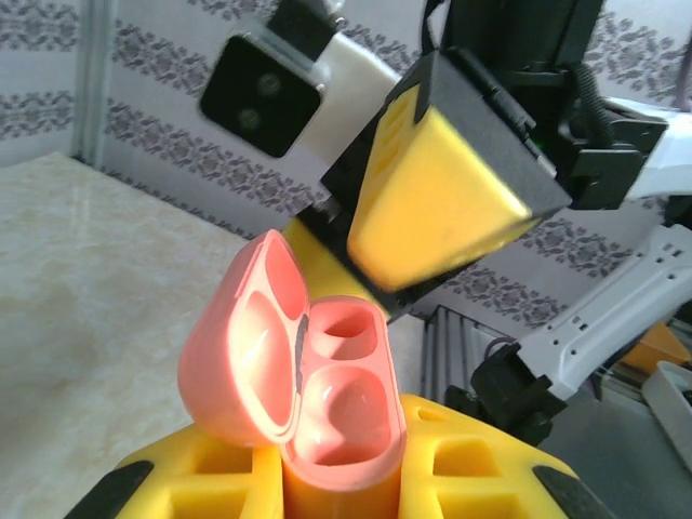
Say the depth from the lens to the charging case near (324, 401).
0.079 m
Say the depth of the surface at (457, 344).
0.711 m
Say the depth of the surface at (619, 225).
0.667 m
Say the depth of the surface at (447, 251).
0.095 m
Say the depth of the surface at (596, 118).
0.219 m
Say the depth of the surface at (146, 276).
0.567 m
